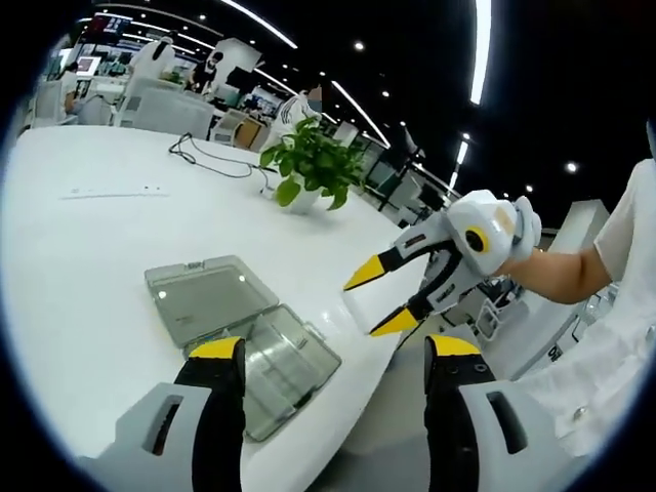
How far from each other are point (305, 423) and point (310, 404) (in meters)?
0.030

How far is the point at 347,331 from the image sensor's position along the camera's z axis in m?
0.375

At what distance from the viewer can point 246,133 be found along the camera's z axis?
12.522 feet

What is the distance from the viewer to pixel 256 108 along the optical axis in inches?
164.98

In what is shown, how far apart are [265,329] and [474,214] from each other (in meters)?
0.280

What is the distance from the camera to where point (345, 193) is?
67.1cm

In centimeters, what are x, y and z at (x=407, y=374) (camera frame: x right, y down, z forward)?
(12.7, 22.0, 30.3)

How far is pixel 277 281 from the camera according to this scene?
1.261 feet

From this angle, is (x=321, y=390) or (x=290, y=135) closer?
(x=321, y=390)

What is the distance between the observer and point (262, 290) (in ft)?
0.980

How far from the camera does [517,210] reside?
140 millimetres

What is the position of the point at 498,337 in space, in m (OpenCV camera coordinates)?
(1.767, 0.988, 1.632)

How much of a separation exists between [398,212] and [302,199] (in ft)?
16.837

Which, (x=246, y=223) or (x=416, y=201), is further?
(x=416, y=201)

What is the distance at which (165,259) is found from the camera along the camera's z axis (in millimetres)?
258

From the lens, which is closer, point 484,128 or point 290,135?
point 290,135

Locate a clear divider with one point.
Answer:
[349,310]

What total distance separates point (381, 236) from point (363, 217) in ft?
0.583
